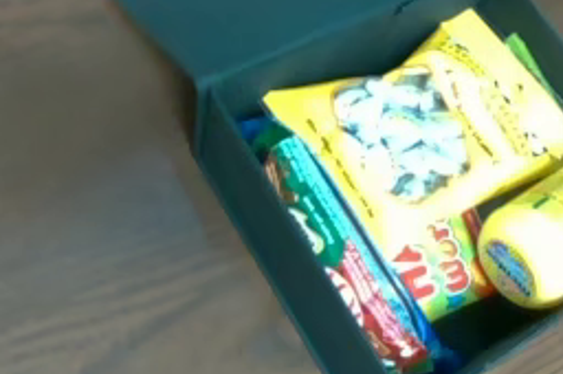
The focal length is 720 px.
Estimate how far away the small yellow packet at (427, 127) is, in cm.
40.8
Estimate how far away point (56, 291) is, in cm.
37.2
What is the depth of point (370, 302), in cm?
34.4
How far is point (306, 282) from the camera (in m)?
0.352
